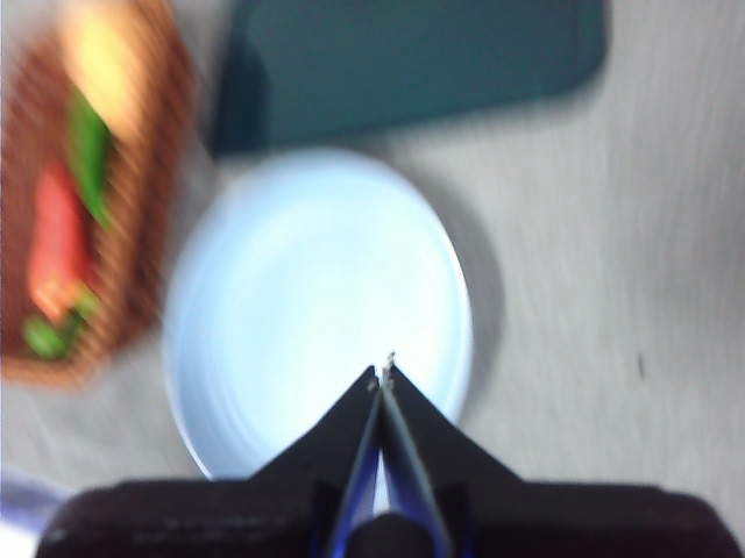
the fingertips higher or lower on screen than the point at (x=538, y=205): Lower.
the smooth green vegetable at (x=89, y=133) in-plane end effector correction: Left: 21.5 cm, then up: 3.1 cm.
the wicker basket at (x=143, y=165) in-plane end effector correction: Left: 15.5 cm, then up: 1.6 cm.
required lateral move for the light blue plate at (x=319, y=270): Left.
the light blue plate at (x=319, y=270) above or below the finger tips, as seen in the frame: Above.
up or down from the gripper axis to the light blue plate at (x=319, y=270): Down.
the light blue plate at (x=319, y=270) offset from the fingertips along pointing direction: 18.9 cm.
